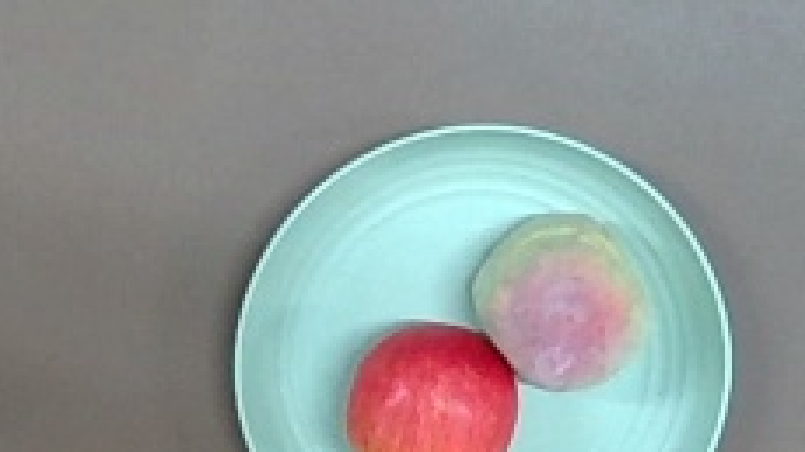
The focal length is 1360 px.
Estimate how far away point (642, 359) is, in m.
0.632
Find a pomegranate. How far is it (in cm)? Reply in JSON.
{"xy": [435, 390], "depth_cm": 58.3}
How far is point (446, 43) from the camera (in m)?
0.619
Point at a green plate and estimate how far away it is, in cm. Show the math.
Location: (383, 250)
Edge pixels: (236, 366), (729, 366)
Apparent size = 729 - 236 = 493 px
Physical size ~ 22.8 cm
Distance from the camera = focal length * physical size / apparent size = 1360 * 22.8 / 493 = 62.9 cm
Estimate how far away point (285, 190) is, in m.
0.641
